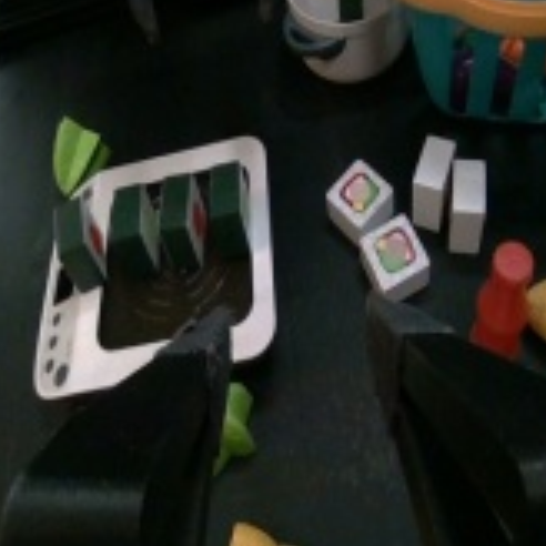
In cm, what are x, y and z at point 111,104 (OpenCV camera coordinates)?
(-16.4, -12.8, 52.7)

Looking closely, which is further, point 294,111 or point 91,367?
point 294,111

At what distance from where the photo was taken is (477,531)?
0.350ft

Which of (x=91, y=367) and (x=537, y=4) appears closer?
(x=537, y=4)

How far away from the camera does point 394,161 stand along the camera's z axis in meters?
0.429

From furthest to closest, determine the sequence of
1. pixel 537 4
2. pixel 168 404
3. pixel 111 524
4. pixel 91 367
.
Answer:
pixel 91 367
pixel 537 4
pixel 168 404
pixel 111 524

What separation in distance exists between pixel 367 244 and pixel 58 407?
24.2 cm

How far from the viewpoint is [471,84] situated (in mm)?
391

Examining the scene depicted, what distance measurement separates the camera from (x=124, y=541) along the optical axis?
0.231 feet

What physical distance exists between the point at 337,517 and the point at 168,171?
0.237 metres

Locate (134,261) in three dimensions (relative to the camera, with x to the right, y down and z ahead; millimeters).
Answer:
(-97, -6, 369)

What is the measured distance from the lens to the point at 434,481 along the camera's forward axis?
0.370 feet

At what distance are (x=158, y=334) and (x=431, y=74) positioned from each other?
25.6 cm

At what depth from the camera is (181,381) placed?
102 millimetres

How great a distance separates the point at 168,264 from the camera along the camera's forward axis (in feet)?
1.254

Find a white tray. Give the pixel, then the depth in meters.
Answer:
(134, 337), 0.361 meters

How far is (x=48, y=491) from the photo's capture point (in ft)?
0.240

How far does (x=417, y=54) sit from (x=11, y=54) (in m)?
0.466
